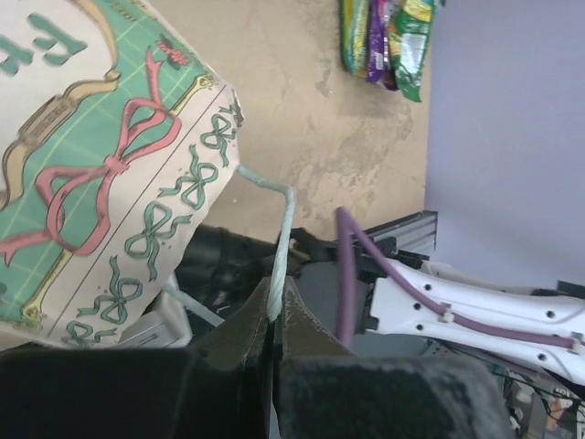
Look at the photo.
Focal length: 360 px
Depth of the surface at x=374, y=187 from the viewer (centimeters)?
67.5
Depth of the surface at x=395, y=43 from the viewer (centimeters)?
51.9
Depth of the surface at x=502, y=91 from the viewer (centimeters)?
71.5
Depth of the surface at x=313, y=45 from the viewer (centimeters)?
50.9
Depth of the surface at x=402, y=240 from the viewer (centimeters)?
77.5
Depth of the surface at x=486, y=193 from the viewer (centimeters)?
77.8
